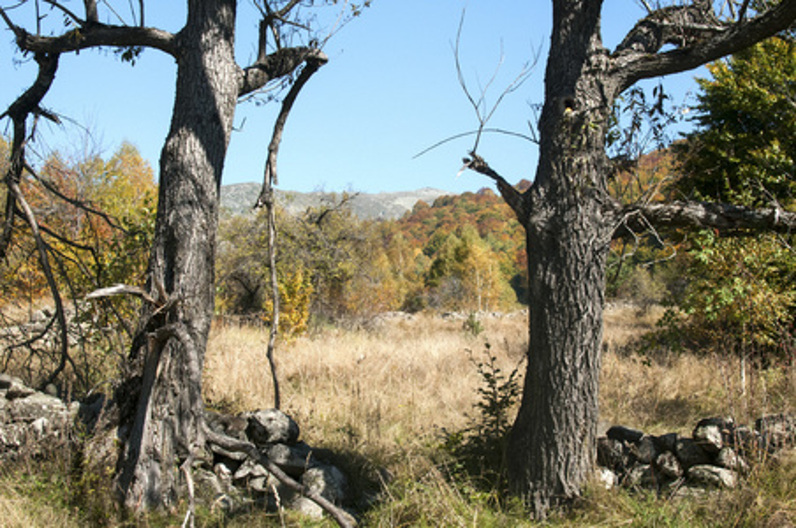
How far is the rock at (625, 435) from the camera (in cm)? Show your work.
Edge pixels: (607, 430), (641, 439)
Physical span ≈ 30.0 cm
Apparent span = sqrt((641 - 607)^2 + (439 - 430)^2) = 35 px
Focal length ≈ 590 px
Distance from the camera = focal length * physical span / apparent span = 590 * 30.0 / 35 = 505.7 cm
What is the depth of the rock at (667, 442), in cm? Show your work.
Edge pixels: (652, 438), (678, 438)
Physical span ≈ 21.4 cm
Apparent span = 678 - 652 = 26 px
Distance from the camera = focal length * physical span / apparent span = 590 * 21.4 / 26 = 485.6 cm
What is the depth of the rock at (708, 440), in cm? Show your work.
Edge pixels: (693, 437), (722, 437)
Physical span ≈ 22.2 cm
Apparent span = 722 - 693 = 29 px
Distance from the camera = focal length * physical span / apparent span = 590 * 22.2 / 29 = 451.7 cm
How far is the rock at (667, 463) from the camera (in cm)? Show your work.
Edge pixels: (660, 453), (676, 478)
Physical span ≈ 23.6 cm
Apparent span = sqrt((676 - 660)^2 + (478 - 453)^2) = 30 px
Distance from the camera = focal length * physical span / apparent span = 590 * 23.6 / 30 = 464.1 cm
